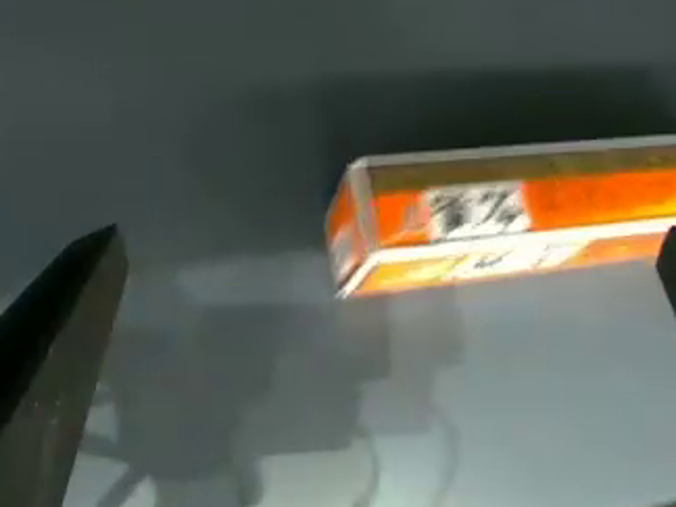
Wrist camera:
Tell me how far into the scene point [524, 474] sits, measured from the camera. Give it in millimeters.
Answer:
260 millimeters
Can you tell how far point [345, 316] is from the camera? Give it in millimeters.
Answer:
269 millimeters
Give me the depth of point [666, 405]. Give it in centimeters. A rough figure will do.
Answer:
28 centimeters
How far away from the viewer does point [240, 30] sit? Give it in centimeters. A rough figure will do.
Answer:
31 centimeters
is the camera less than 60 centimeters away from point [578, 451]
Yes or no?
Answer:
yes
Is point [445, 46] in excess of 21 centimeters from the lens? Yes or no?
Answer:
yes
